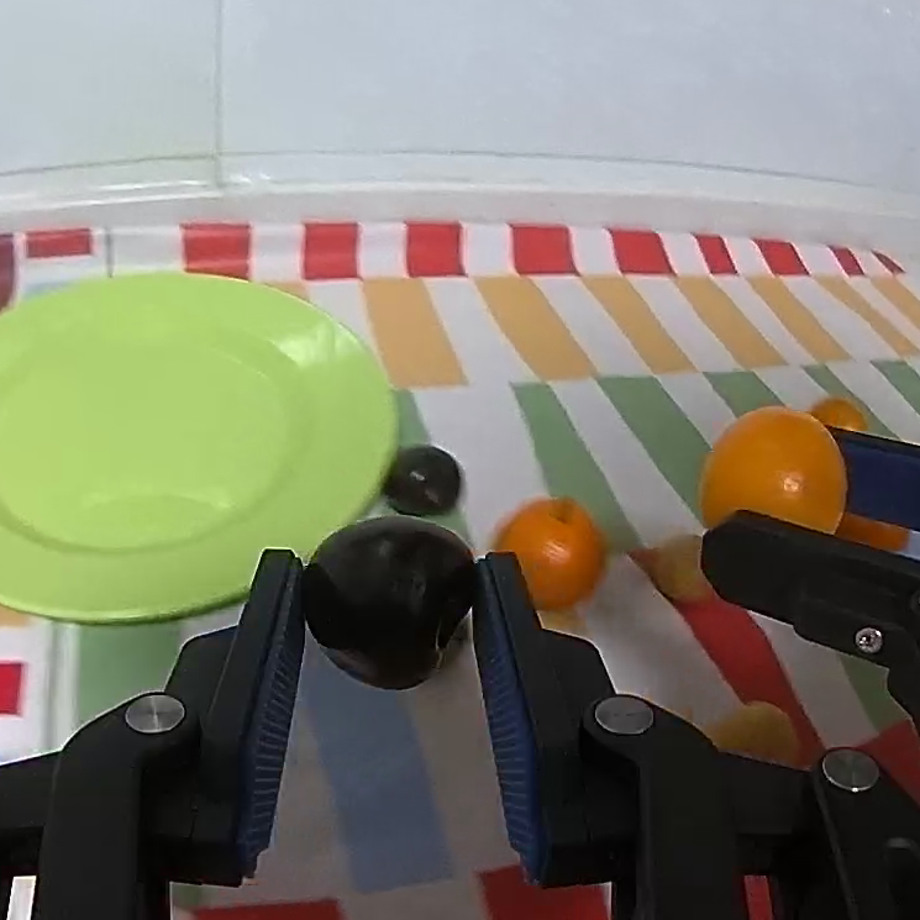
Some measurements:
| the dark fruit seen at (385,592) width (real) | 1.0 inches |
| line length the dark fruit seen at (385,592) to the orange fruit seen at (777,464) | 3.3 inches |
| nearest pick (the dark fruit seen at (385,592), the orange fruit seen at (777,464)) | the dark fruit |
